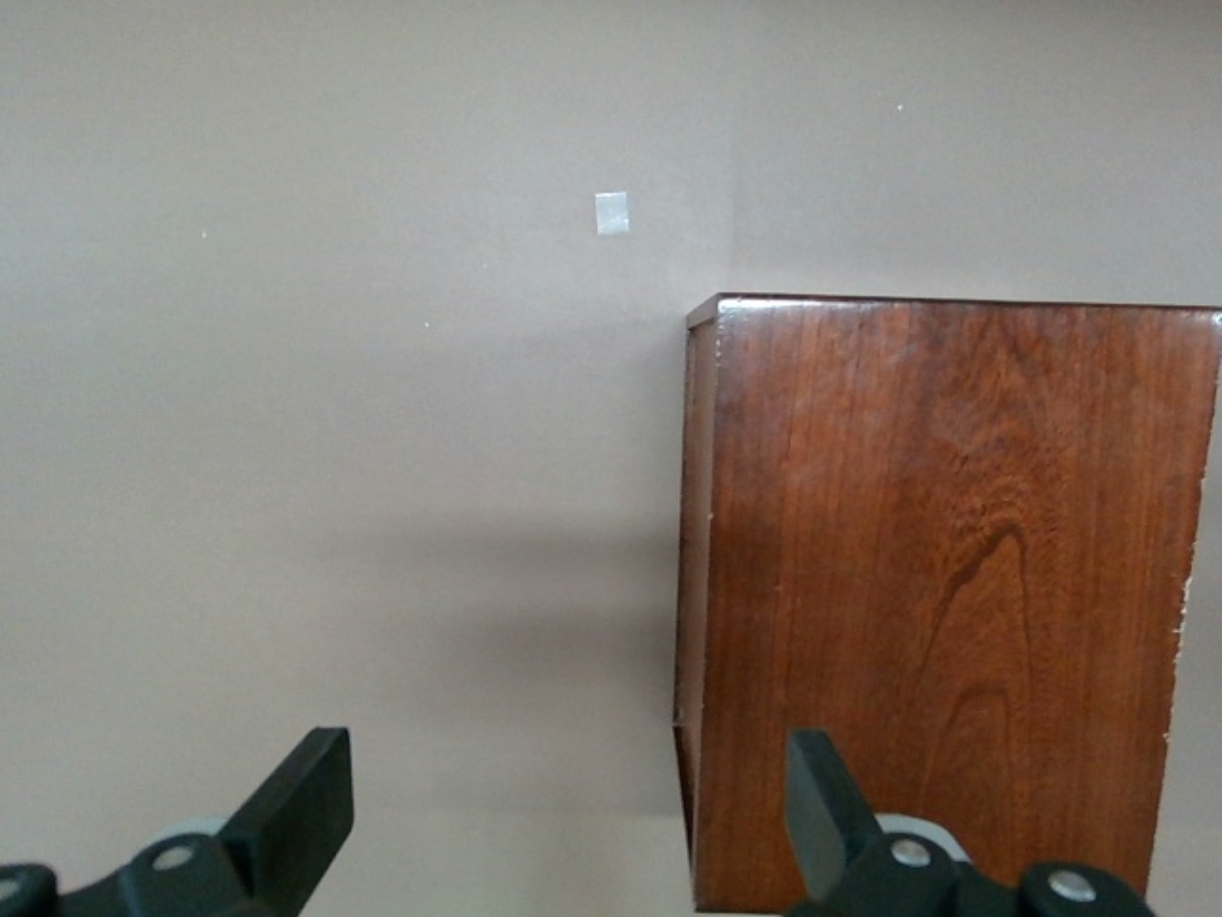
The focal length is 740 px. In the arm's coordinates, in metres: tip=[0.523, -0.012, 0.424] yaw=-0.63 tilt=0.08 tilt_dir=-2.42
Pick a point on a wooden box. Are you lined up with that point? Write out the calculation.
Wooden box: pixel (944, 495)
Spot straight below the gripper: (613, 454)
Offset right in the image ≈ 0.175 m
Offset up in the image ≈ 0.006 m, ignoring height (the point only appears below the landing spot because of the viewpoint)
Image right, in the arm's axes = (cos(yaw), sin(yaw)) = (cos(-0.63), sin(-0.63)) = (0.808, -0.589)
Image up, in the arm's axes = (-sin(yaw), cos(yaw)) = (0.589, 0.808)
Move = offset right × image right + offset up × image up = 0.175 × (0.808, -0.589) + 0.006 × (0.589, 0.808) = (0.145, -0.098) m
Goal = tip + move = (0.523, -0.012) + (0.145, -0.098) = (0.668, -0.110) m
Distance to move = √(0.145² + (-0.098)²) = 0.175 m
Lined up (within 0.02 m)? 0.175 ≥ 0.02, so no
